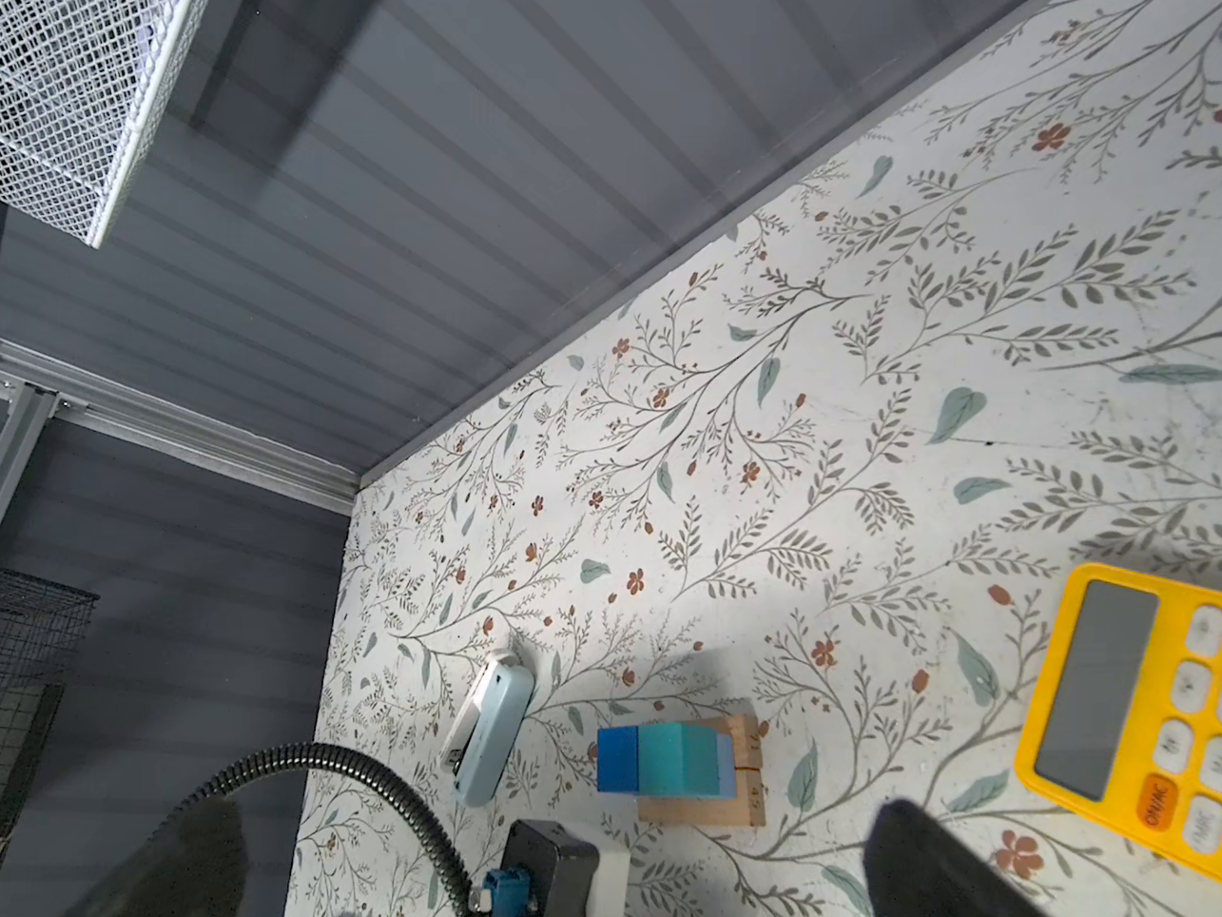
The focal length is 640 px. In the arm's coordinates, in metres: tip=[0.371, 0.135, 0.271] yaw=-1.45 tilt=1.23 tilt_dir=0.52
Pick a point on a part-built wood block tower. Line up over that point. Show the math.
Part-built wood block tower: pixel (671, 760)
Where the gripper would land: (1052, 880)
Error right in the image ≈ -0.128 m
Error up in the image ≈ 0.050 m
Image right, in the arm's axes = (cos(yaw), sin(yaw)) = (cos(-1.45), sin(-1.45)) = (0.121, -0.993)
Image up, in the arm's axes = (-sin(yaw), cos(yaw)) = (0.993, 0.121)
Move = error right * image right + error up * image up = -0.128 * (0.121, -0.993) + 0.050 * (0.993, 0.121) = (0.034, 0.133) m
Target = tip + move = (0.371, 0.135) + (0.034, 0.133) = (0.405, 0.268) m
Length of the move = sqrt(0.034^2 + 0.133^2) = 0.137 m
Already lined up (within 0.02 m)? 0.137 >= 0.02, so no
